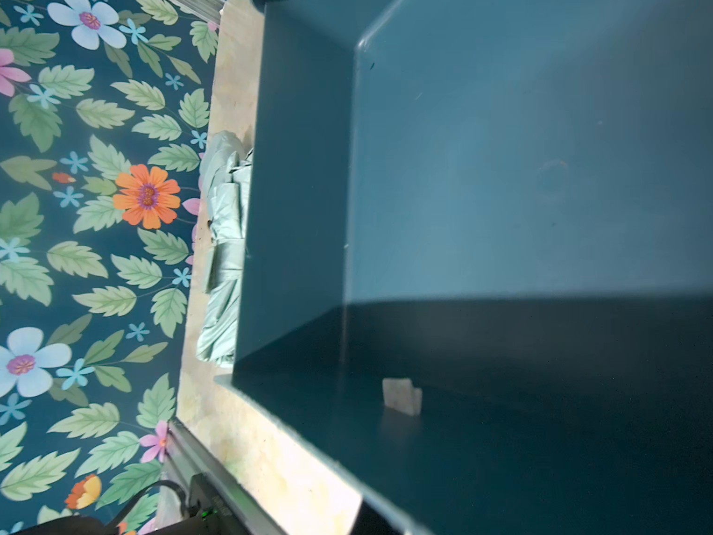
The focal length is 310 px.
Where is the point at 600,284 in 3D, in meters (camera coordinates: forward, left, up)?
(0.074, -0.063, -0.004)

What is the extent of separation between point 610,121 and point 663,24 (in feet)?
0.078

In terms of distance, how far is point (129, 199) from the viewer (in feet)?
1.905

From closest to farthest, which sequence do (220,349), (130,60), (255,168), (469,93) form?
(469,93) < (255,168) < (220,349) < (130,60)

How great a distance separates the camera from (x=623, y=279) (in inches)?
2.77

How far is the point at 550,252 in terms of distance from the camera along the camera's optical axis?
0.085 meters

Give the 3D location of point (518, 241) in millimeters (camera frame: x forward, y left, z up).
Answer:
(92, -51, 8)

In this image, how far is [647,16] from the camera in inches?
2.87

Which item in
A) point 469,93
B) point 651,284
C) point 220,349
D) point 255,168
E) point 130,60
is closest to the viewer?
point 651,284

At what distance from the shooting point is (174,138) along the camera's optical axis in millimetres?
624

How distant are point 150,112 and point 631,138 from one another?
721mm

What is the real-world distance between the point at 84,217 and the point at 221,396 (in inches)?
15.02

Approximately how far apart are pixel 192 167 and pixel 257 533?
1.891 feet

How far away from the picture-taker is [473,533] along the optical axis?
4.6cm

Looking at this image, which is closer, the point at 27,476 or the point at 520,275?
the point at 520,275

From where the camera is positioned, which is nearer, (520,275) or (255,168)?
(520,275)

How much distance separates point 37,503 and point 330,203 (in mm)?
627

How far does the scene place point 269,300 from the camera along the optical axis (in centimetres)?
14.3

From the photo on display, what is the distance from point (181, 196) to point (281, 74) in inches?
21.65

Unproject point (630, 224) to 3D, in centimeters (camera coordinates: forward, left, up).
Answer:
(7.1, -6.9, 1.0)

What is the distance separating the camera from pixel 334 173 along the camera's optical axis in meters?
0.162

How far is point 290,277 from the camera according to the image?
0.480ft

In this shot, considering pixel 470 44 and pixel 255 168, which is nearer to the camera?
pixel 470 44
